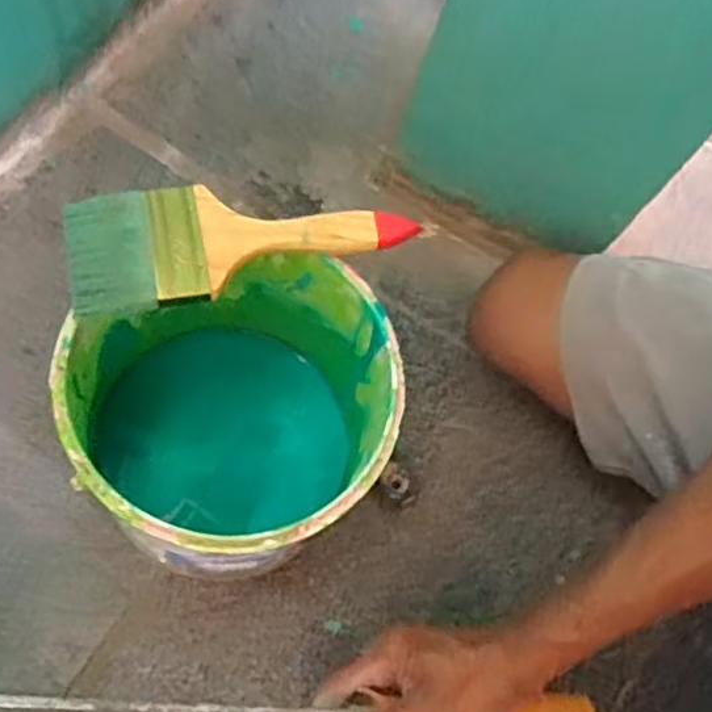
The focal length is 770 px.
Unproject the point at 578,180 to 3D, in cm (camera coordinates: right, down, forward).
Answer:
(15.0, -12.1, 56.3)

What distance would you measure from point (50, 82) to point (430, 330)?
37.4 cm

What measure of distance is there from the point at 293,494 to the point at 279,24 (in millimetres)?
462

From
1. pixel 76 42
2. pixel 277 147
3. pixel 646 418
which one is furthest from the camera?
pixel 277 147

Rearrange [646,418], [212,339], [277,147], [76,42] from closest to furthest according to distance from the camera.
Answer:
[646,418] → [212,339] → [76,42] → [277,147]

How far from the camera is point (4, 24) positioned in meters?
0.55

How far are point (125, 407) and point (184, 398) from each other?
42mm

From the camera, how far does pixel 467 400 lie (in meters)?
0.62

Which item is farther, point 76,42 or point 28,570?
point 76,42

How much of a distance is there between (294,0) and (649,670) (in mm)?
647

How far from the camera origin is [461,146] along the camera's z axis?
580mm

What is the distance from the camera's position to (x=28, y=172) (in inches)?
24.66

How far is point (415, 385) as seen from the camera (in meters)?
0.62

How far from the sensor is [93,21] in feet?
2.04

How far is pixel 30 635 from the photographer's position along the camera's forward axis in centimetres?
49.7

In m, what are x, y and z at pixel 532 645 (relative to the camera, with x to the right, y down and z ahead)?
(0.092, 0.154, 0.425)

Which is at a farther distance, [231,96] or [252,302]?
[231,96]

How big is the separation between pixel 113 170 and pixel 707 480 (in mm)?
490

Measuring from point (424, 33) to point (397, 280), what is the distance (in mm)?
266

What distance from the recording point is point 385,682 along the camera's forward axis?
445 mm

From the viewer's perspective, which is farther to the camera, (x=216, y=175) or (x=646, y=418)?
(x=216, y=175)

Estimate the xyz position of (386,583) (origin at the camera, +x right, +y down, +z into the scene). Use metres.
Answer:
(0.020, 0.163, 0.558)

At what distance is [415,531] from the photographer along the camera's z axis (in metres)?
0.57
